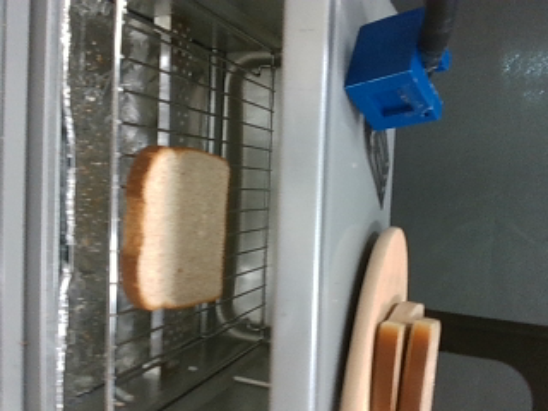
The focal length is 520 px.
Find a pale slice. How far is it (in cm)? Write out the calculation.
Pixel: (177, 185)
Opposite edges: (169, 307), (180, 148)
Span in the image = √((180 - 169)² + (307 - 148)²) = 159 px
Physical span ≈ 9.8 cm
Distance = focal length · physical span / span in the image = 520 · 9.8 / 159 = 32.1 cm
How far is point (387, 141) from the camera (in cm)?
39.9
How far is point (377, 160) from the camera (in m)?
0.37
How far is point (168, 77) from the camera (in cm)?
40.4
